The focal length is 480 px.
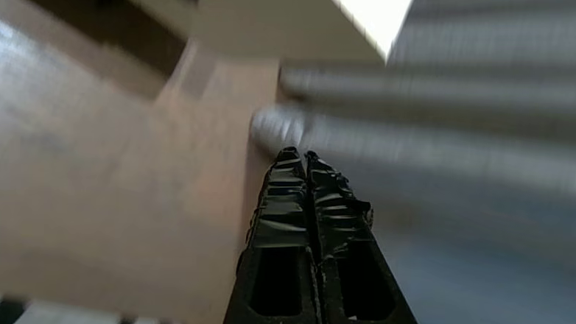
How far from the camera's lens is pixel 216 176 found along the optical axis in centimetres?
87.0

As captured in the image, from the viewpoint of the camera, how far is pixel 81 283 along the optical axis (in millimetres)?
714

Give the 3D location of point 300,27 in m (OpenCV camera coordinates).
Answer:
(0.011, -0.136, 0.494)

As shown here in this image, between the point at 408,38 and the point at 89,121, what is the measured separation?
511 millimetres

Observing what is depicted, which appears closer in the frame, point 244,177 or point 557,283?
point 557,283

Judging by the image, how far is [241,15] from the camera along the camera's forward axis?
520 millimetres

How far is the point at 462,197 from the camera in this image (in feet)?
2.153

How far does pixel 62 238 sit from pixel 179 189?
209mm

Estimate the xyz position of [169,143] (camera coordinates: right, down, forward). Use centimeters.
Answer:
(-20.1, -3.0, 79.3)

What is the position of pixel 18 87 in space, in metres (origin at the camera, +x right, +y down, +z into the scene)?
(-0.366, -0.101, 0.626)

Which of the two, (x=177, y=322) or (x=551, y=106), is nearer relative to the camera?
(x=551, y=106)

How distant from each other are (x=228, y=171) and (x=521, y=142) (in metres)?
0.492

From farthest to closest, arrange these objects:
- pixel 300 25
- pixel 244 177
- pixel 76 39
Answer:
1. pixel 244 177
2. pixel 76 39
3. pixel 300 25

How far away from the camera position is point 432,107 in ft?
2.342

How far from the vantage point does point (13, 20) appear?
2.010 ft

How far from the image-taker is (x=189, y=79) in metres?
0.803

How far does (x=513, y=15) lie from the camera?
0.681 m

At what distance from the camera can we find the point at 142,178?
76.7 centimetres

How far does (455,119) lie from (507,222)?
0.159 meters

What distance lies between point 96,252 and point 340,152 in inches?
16.75

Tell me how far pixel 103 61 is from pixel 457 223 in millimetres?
564

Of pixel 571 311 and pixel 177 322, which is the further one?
pixel 177 322

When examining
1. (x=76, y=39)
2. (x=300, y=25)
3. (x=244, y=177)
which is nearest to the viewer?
(x=300, y=25)
